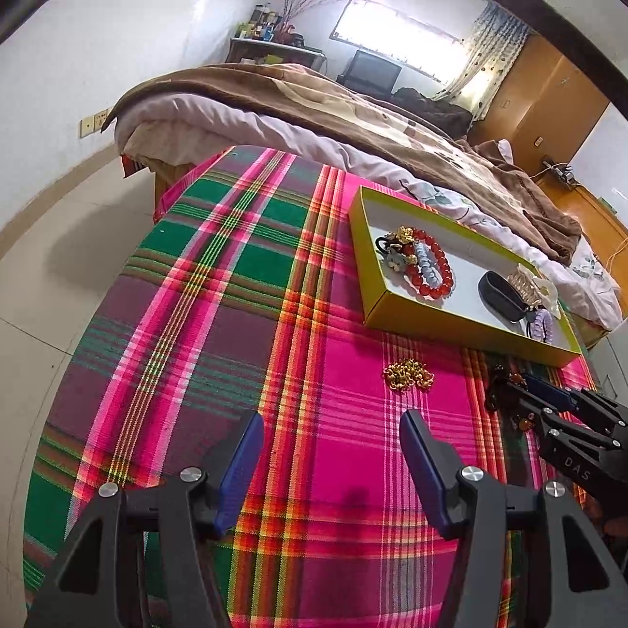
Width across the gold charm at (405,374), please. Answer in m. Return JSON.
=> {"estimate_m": 0.021}
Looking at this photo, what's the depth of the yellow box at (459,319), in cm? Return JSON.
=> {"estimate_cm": 19.2}
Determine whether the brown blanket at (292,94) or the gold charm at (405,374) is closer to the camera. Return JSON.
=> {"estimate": "gold charm"}
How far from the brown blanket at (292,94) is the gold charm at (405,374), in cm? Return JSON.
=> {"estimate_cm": 88.6}
